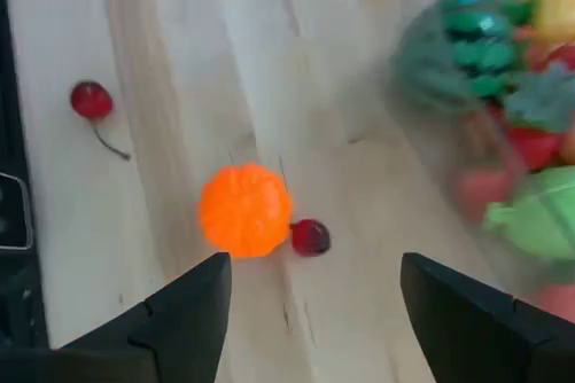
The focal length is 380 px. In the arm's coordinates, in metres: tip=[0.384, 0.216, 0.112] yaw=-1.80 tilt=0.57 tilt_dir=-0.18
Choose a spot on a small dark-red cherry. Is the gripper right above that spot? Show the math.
Small dark-red cherry: at (309, 237)
Where the gripper would land: (315, 276)
Gap right in the picture ≈ -0.004 m
Gap up in the picture ≈ 0.022 m
Picture right, in the arm's axes = (cos(yaw), sin(yaw)) = (cos(-1.80), sin(-1.80)) = (-0.227, -0.974)
Picture up, in the arm's axes = (-sin(yaw), cos(yaw)) = (0.974, -0.227)
Move = gap right · picture right + gap up · picture up = -0.004 · (-0.227, -0.974) + 0.022 · (0.974, -0.227) = (0.022, -0.001) m
Target = tip + move = (0.384, 0.216) + (0.022, -0.001) = (0.406, 0.215) m
Distance to move = √(0.022² + (-0.001)²) = 0.022 m
Lined up (within 0.02 m)? 0.022 ≥ 0.02, so no
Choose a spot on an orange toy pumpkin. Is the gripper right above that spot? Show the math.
Orange toy pumpkin: at (245, 210)
Where the gripper would land: (315, 276)
Gap right in the picture ≈ -0.037 m
Gap up in the picture ≈ 0.034 m
Picture right, in the arm's axes = (cos(yaw), sin(yaw)) = (cos(-1.80), sin(-1.80)) = (-0.227, -0.974)
Picture up, in the arm's axes = (-sin(yaw), cos(yaw)) = (0.974, -0.227)
Move = gap right · picture right + gap up · picture up = -0.037 · (-0.227, -0.974) + 0.034 · (0.974, -0.227) = (0.042, 0.028) m
Target = tip + move = (0.384, 0.216) + (0.042, 0.028) = (0.426, 0.244) m
Distance to move = √(0.042² + 0.028²) = 0.050 m
Lined up (within 0.02 m)? 0.050 ≥ 0.02, so no
